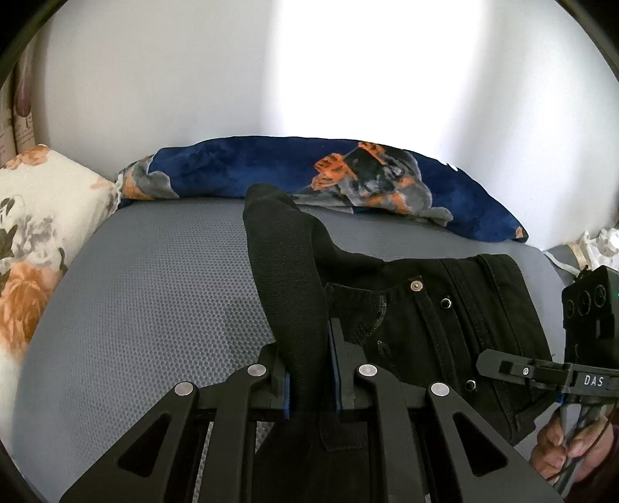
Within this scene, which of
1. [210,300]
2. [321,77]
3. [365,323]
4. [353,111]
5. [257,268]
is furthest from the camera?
[353,111]

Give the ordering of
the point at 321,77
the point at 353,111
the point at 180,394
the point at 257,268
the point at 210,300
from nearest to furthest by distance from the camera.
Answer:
the point at 180,394 → the point at 257,268 → the point at 210,300 → the point at 321,77 → the point at 353,111

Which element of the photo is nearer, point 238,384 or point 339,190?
point 238,384

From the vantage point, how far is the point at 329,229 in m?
0.38

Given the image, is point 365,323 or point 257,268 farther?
point 365,323

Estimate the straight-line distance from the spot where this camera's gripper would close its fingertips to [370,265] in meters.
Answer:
0.07

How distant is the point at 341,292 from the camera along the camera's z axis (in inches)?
6.27

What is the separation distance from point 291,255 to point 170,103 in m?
0.48

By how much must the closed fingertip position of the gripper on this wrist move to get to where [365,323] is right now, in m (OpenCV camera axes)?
(0.036, 0.005, 0.021)

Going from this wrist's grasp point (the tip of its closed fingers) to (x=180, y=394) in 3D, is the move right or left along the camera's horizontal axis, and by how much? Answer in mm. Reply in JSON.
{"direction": "left", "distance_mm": 43}

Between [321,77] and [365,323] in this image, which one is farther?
[321,77]

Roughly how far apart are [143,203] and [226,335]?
13.39 inches

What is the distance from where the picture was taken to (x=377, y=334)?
5.85 inches

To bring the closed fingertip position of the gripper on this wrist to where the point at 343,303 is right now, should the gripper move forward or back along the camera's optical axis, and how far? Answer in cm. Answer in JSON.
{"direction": "forward", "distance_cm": 2.5}

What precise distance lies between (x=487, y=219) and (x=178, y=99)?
2.298 ft

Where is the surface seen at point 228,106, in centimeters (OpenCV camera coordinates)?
(-15.6, -29.7, 36.4)

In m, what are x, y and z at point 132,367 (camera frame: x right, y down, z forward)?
(-0.187, 0.110, 0.179)

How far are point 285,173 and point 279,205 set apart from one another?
0.26 m

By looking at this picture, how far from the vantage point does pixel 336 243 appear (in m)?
0.36

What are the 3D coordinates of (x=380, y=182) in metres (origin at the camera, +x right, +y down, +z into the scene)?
(0.119, -0.139, 0.383)

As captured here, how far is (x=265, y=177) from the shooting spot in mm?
371

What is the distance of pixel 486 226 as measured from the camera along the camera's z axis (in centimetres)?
42.5

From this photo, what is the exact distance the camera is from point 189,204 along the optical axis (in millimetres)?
383

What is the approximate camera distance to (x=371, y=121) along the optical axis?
38.9 cm

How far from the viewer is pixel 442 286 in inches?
6.24

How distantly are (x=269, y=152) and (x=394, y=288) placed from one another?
30.3 cm

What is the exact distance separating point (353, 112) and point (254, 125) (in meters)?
0.19
